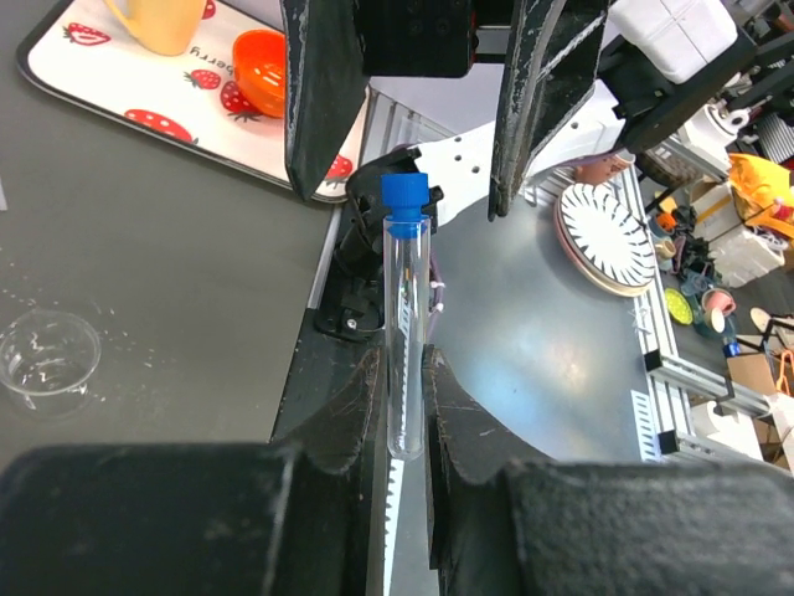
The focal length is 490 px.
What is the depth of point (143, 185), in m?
0.47
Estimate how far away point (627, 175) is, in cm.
101.5
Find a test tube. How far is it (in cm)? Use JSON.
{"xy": [406, 229], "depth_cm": 12.7}
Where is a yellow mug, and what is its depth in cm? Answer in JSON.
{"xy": [164, 25], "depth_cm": 52.6}
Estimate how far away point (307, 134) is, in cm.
14.1
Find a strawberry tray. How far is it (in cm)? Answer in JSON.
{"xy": [182, 99], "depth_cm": 54.3}
